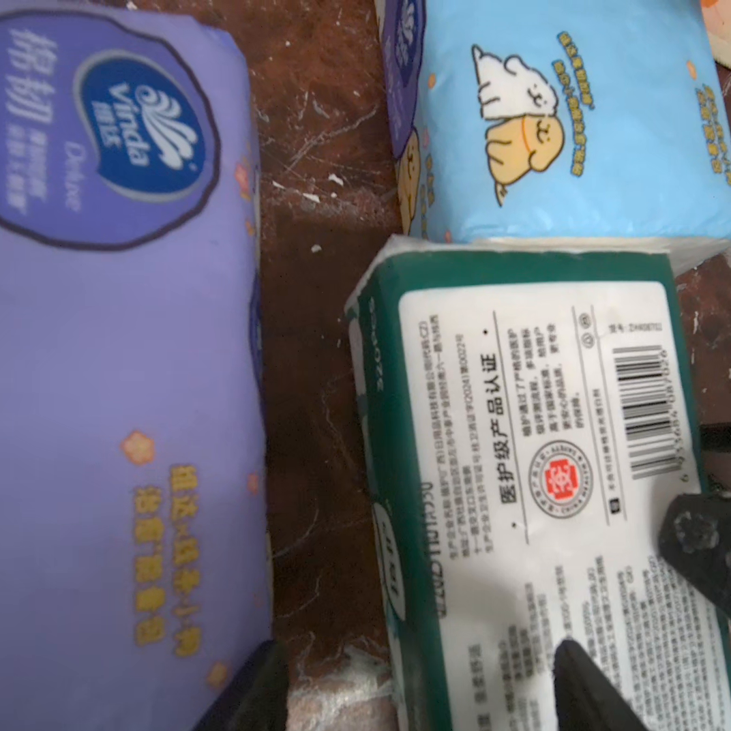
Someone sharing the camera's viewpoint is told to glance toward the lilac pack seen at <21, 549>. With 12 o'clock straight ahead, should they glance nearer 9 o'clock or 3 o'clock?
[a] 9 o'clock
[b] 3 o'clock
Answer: a
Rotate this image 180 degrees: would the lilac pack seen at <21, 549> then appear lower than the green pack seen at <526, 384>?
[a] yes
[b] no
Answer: b
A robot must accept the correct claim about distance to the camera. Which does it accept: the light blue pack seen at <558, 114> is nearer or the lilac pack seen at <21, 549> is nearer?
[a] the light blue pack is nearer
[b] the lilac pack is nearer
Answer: b
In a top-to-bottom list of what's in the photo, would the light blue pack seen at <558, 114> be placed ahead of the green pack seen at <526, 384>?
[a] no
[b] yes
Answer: b
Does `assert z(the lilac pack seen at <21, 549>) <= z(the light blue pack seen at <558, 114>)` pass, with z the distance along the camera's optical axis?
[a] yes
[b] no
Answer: a
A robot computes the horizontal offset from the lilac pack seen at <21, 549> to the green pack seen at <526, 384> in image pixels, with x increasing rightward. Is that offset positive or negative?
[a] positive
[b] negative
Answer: a
